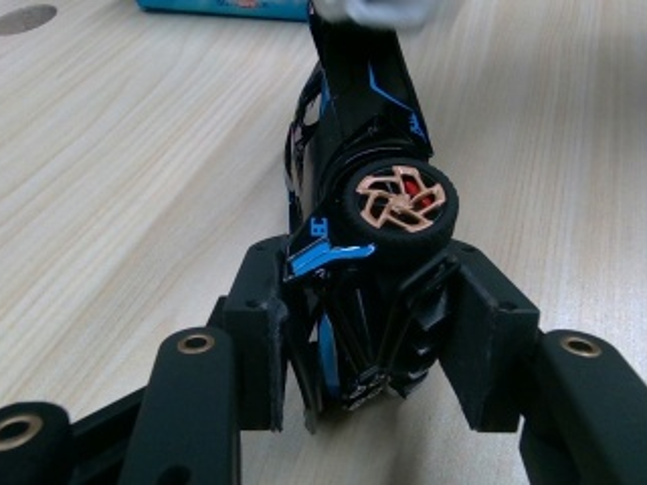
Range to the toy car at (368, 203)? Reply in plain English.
0.078 m, roughly.

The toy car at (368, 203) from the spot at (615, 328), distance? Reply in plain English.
Estimated: 0.103 m.

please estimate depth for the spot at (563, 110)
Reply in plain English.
About 0.200 m.

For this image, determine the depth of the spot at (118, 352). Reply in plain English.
Maybe 0.142 m.

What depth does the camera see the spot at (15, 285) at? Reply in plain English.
Roughly 0.164 m.

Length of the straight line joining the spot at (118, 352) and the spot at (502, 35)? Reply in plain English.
The distance is about 0.250 m.

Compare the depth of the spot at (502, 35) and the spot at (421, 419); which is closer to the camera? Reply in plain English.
The spot at (421, 419), it seems.

